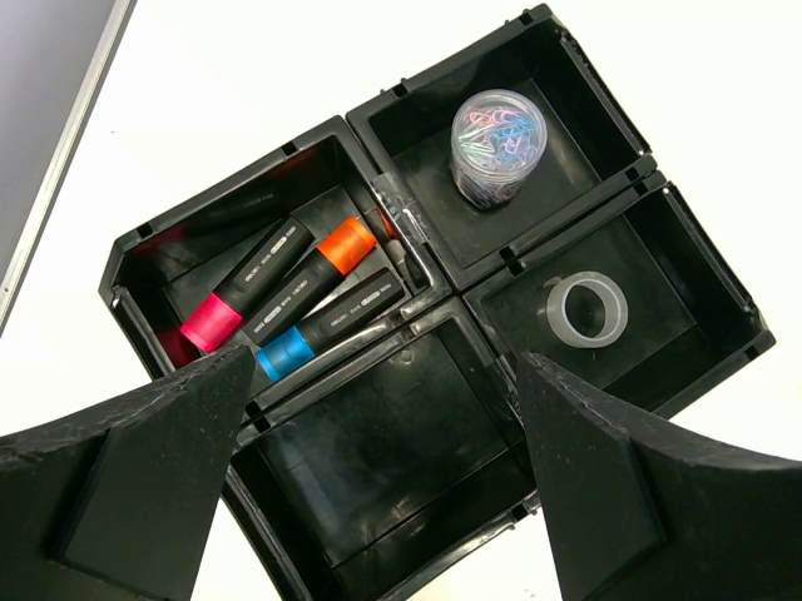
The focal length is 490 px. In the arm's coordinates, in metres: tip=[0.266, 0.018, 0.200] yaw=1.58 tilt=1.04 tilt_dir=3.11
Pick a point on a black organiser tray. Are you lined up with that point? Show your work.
Black organiser tray: at (380, 463)
Going straight down, the gripper lands at: (373, 368)
Error right in the image: about 0.007 m
Error up in the image: about -0.061 m
Image right, in the arm's axes = (cos(yaw), sin(yaw)) = (cos(1.58), sin(1.58)) = (-0.009, 1.000)
Image up, in the arm's axes = (-sin(yaw), cos(yaw)) = (-1.000, -0.009)
Move = error right * image right + error up * image up = 0.007 * (-0.009, 1.000) + (-0.061) * (-1.000, -0.009) = (0.061, 0.008) m
Target = tip + move = (0.266, 0.018) + (0.061, 0.008) = (0.327, 0.026) m
Distance to move = sqrt(0.061^2 + 0.008^2) = 0.062 m
Lined up (within 0.02 m)? 0.062 >= 0.02, so no
